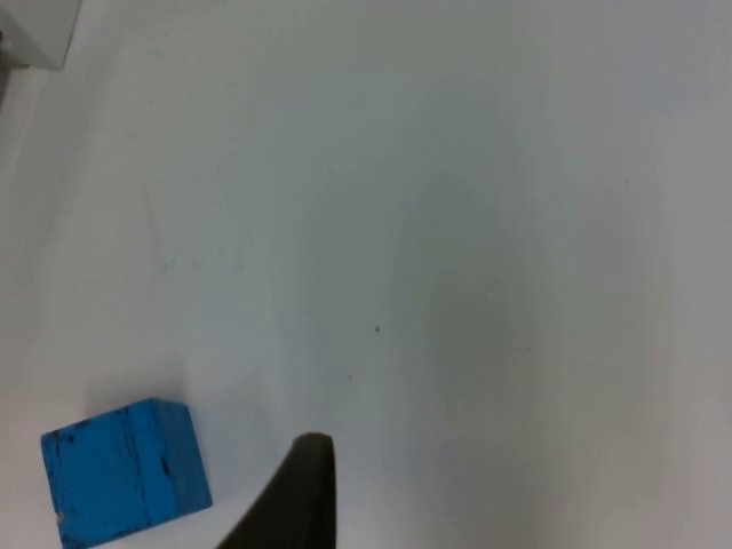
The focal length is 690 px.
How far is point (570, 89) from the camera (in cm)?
36.9
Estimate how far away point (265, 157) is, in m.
0.367
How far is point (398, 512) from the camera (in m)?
0.320
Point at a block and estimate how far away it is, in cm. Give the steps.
Pixel: (124, 469)
Edge pixels: (51, 495), (199, 446)
Apparent span = √((199 − 51)² + (495 − 446)²) = 156 px
Physical span ≈ 6.6 cm
Depth = focal length × physical span / apparent span = 690 × 6.6 / 156 = 29.2 cm
